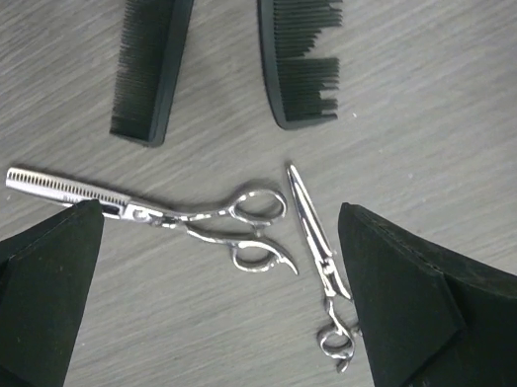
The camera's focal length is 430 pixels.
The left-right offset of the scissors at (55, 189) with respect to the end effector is 8.6 centimeters to the left.
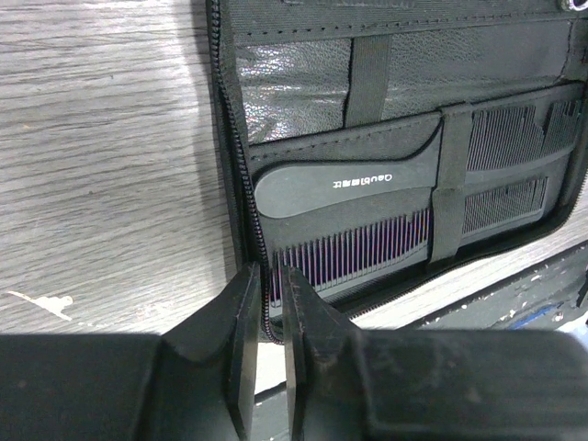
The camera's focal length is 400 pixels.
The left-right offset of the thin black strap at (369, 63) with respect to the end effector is 3.9 centimeters to the right.
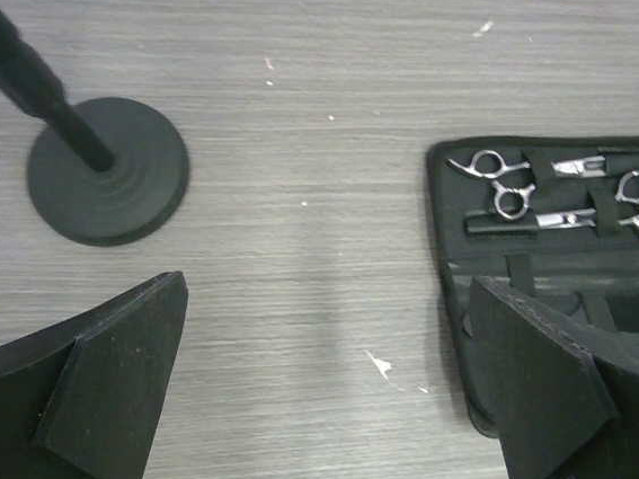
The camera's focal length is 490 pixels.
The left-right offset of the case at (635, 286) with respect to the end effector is 22.6 centimeters to the right.
